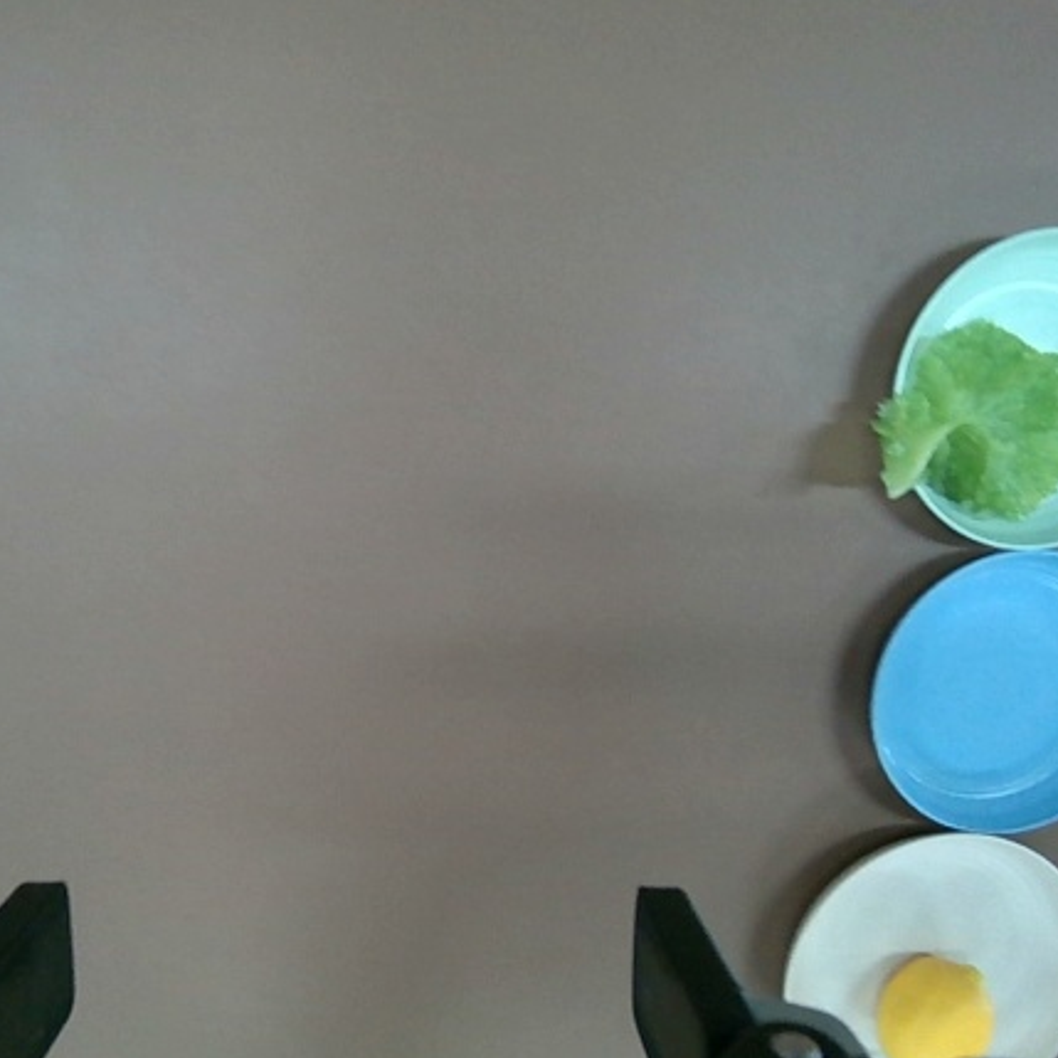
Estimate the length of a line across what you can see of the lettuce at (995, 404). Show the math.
Actual size ≈ 10.8 cm
Edge pixels: (953, 501), (1023, 341)
Apparent size = √((1023 - 953)² + (501 - 341)²) = 175 px
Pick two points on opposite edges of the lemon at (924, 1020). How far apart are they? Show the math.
Actual size ≈ 8.3 cm
Edge pixels: (882, 1047), (985, 983)
Apparent size = √((985 - 882)² + (1047 - 983)²) = 121 px
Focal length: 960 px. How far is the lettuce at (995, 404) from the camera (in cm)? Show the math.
Depth = focal length · actual size / apparent size = 960 · 10.8 / 175 = 59.2 cm
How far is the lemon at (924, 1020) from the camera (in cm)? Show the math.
Depth = focal length · actual size / apparent size = 960 · 8.3 / 121 = 65.9 cm
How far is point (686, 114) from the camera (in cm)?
57.4
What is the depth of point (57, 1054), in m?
0.661
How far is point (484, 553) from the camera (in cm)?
61.4
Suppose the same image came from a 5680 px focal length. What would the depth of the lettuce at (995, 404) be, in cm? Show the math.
Depth = focal length · actual size / apparent size = 5680 · 10.8 / 175 = 350.5 cm
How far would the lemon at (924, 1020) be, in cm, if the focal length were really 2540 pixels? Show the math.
Depth = focal length · actual size / apparent size = 2540 · 8.3 / 121 = 174.2 cm
